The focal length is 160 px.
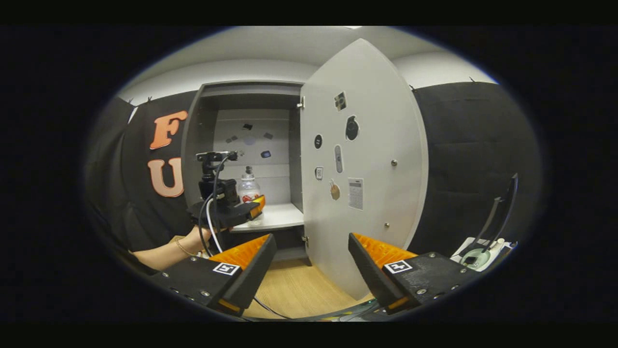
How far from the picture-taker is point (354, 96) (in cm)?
22.1

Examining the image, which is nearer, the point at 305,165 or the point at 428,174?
the point at 305,165

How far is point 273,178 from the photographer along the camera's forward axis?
773 mm

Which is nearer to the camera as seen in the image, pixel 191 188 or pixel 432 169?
pixel 191 188

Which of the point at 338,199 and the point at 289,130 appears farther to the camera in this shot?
the point at 289,130

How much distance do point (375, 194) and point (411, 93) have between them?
159 mm

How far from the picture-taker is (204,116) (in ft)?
1.481

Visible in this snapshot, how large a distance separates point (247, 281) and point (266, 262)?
0.041 metres

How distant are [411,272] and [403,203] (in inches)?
4.29

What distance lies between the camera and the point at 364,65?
0.178m

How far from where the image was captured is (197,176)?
17.51 inches

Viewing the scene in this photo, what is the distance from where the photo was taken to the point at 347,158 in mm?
255

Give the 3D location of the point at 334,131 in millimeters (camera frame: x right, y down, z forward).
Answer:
(50, -105, 291)

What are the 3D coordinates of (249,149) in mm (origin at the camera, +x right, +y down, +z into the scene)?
(-300, -163, 717)

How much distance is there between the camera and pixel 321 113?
342mm

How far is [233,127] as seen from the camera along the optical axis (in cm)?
66.7

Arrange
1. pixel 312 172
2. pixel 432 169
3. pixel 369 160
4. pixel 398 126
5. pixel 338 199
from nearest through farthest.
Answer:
pixel 398 126
pixel 369 160
pixel 338 199
pixel 312 172
pixel 432 169

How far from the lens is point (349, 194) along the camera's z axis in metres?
0.256

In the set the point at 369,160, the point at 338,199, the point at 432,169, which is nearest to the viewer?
the point at 369,160

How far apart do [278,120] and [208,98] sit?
0.401m

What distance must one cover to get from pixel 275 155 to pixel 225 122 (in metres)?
0.337

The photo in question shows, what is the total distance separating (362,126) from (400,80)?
101 millimetres

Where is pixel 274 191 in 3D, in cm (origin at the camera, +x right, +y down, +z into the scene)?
(-18.3, 8.1, 78.2)
